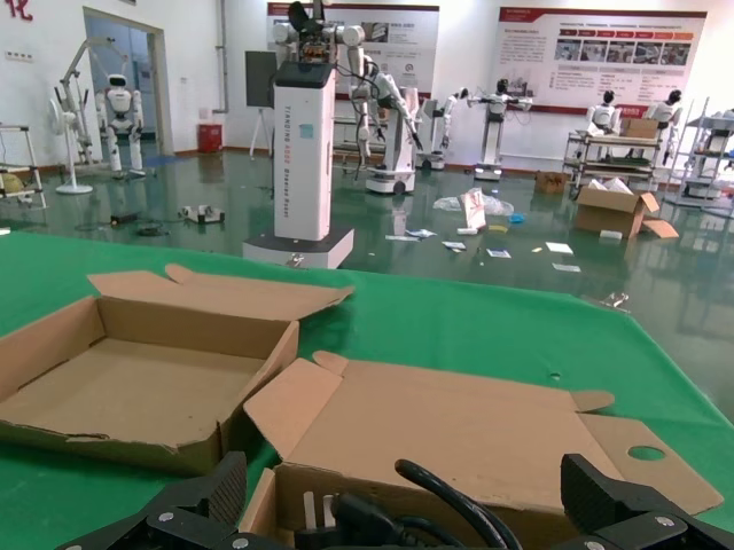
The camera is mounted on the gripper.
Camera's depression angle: 20 deg
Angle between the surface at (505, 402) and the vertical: 81 deg
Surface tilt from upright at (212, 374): 89 deg
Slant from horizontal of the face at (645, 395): 0 deg
